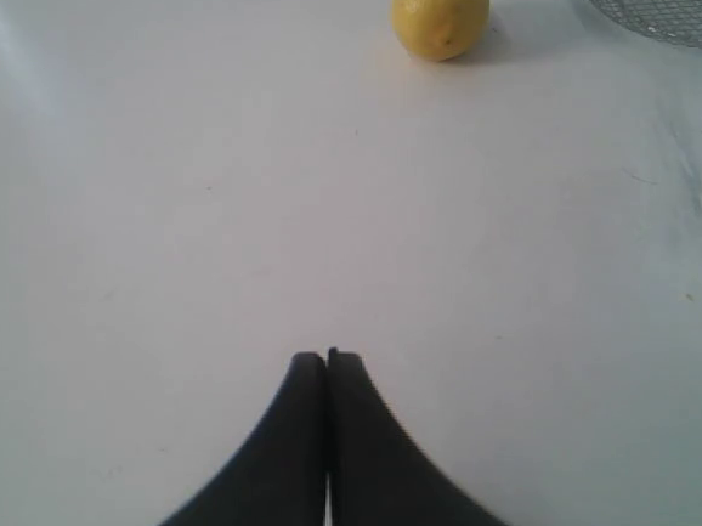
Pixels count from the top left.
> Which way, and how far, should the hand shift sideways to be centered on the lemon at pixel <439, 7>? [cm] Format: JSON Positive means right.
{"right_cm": 6.3}
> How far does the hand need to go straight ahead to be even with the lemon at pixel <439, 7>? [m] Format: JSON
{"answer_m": 0.242}
